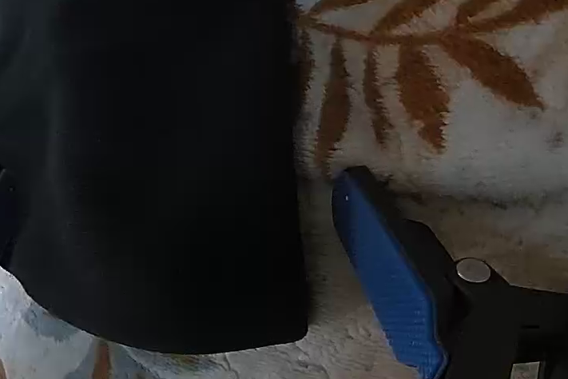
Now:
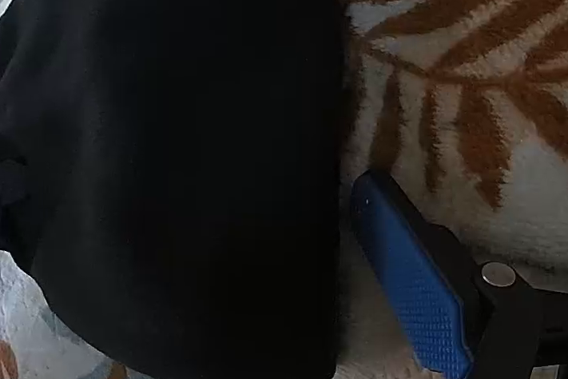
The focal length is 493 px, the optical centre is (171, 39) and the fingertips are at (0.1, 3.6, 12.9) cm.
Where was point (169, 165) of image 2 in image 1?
[134, 144]
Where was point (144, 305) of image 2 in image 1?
[120, 281]
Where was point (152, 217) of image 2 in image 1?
[121, 194]
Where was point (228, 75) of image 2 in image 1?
[183, 57]
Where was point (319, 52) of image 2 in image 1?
[267, 29]
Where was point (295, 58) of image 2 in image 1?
[245, 37]
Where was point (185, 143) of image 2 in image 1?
[148, 122]
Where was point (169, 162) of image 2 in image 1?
[134, 141]
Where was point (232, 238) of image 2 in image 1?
[198, 208]
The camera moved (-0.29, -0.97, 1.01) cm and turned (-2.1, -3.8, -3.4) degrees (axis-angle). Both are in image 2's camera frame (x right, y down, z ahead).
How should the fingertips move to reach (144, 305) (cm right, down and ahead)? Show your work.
In image 1: (120, 281)
Lens distortion: too large to triangulate
Estimated depth ≈ 11.7 cm
Right of the camera ≈ -0.7 cm
Down from the camera ≈ 7.1 cm
Offset = (right, down, depth) - fingertips = (-0.7, 7.1, 11.7) - (0.1, 3.6, 12.9) = (-0.8, 3.5, -1.2) cm
Between the fingers? no
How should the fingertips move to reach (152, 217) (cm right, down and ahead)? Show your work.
In image 1: (121, 194)
Lens distortion: small
Corrected for the turn = (121, 194) rotated by (2.1, 3.8, 3.4) degrees = (146, 171)
Disparity in y = 171 - 217 = -46 px
Pixels from centre = 171 - 39 = 132 px
Depth = (focal length × move down - pixels from centre × move ahead) / disparity = (493 × (-0.97) - 132 × 1.01) / (-46) = (-478.21 - 133.32) / (-46) = -611.53 / (-46) = 13.3 cm
Right of the camera ≈ -0.5 cm
Down from the camera ≈ 5.0 cm
Offset = (right, down, depth) - fingertips = (-0.5, 5.0, 13.3) - (0.1, 3.6, 12.9) = (-0.6, 1.4, 0.4) cm
Between the fingers? maybe
